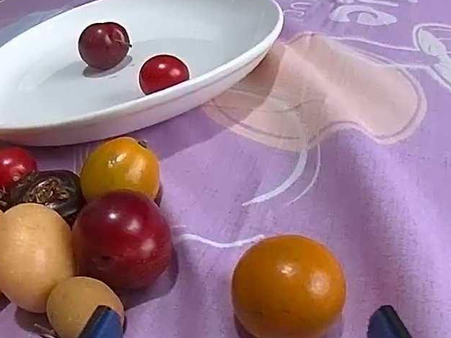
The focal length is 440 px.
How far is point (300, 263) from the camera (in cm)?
13.9
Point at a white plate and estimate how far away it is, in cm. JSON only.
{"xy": [34, 93], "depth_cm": 32.5}
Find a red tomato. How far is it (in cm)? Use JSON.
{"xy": [10, 165], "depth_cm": 21.9}
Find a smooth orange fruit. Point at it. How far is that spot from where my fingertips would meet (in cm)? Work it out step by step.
Where the fingertips would meet: pixel (246, 324), depth: about 12.9 cm
Smooth orange fruit: pixel (289, 291), depth: about 13.4 cm
Ahead = object depth - fingertip depth = 13.4 - 12.9 = 0.5 cm
Right of the fingertips: about 1.3 cm
Down from the fingertips: about -0.9 cm
Total distance = sqrt(ahead^2 + right^2 + down^2) = sqrt(0.5^2 + 1.3^2 + (-0.9)^2) = 1.7 cm
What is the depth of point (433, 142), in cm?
23.4
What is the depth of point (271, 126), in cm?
25.7
